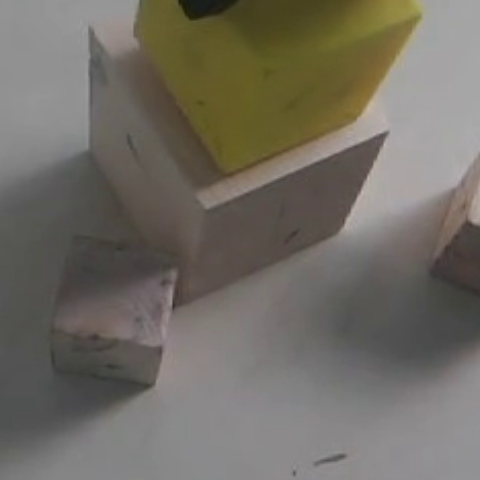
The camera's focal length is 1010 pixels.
Versus the yellow cube at (271, 72), is the small cube at (117, 286) further right or further left in the image?
Answer:
Left.
Would you say the small cube at (117, 286) is wider than 2 cm? Reply YES or NO.
Answer:
YES.
On screen, must the yellow cube at (271, 72) move down or up to reach the small cube at (117, 286)?
Answer:
Down.
